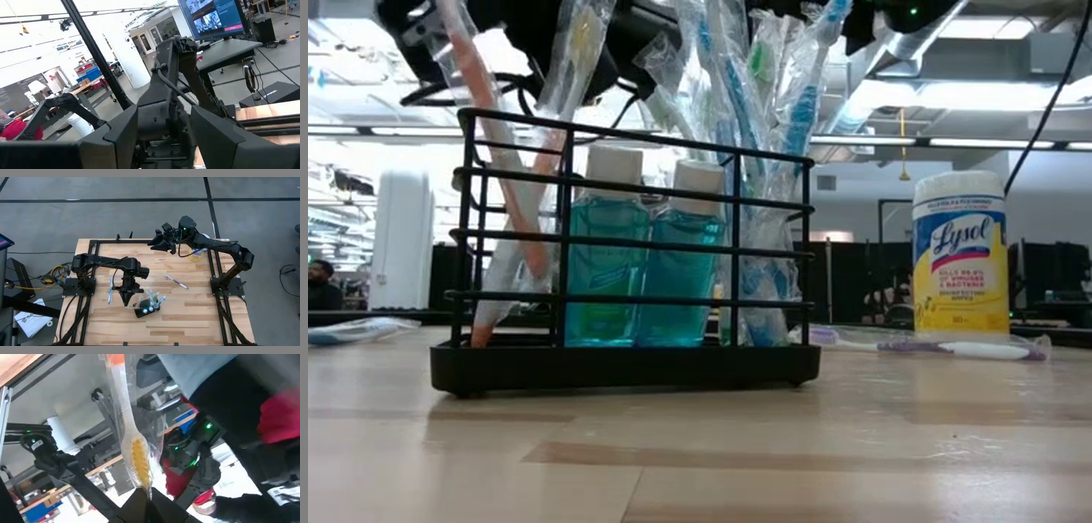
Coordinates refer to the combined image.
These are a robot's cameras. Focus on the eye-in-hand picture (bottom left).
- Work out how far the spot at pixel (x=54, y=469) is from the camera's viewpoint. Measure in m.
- 0.545 m
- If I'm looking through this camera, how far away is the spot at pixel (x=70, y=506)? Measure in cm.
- 442.0 cm
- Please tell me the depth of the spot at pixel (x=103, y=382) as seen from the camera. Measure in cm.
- 279.5 cm
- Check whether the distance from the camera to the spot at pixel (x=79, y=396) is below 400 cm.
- Yes
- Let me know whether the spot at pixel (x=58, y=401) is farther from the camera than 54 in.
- Yes
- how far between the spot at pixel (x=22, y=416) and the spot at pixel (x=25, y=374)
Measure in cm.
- 239.8 cm
